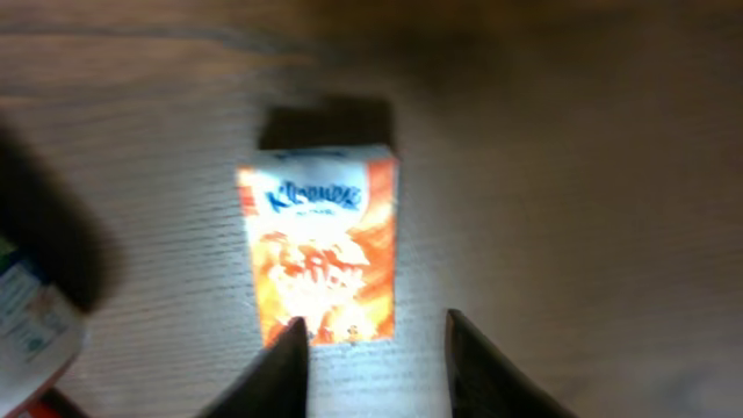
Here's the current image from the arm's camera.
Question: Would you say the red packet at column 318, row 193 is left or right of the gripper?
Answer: left

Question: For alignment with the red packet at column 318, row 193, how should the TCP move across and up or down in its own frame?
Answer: left 1.5 centimeters, up 2.7 centimeters

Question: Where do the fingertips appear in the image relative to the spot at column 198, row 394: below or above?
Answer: above

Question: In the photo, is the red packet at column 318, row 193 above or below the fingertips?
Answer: above

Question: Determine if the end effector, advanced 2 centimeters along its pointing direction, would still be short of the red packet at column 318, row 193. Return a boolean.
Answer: true

